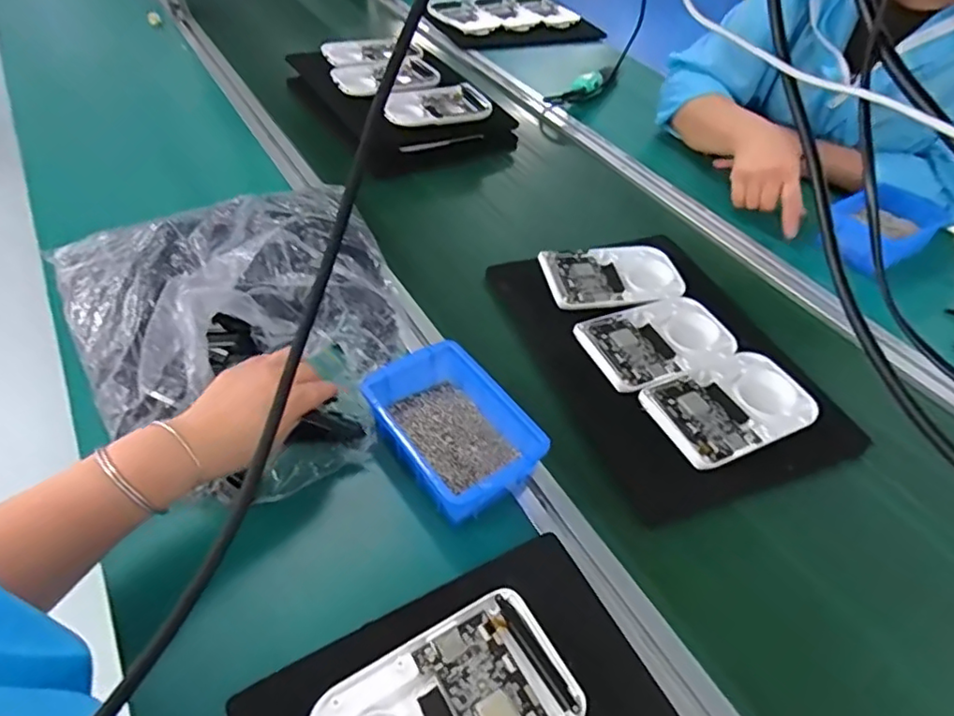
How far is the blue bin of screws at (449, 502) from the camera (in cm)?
51.0
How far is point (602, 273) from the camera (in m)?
0.674
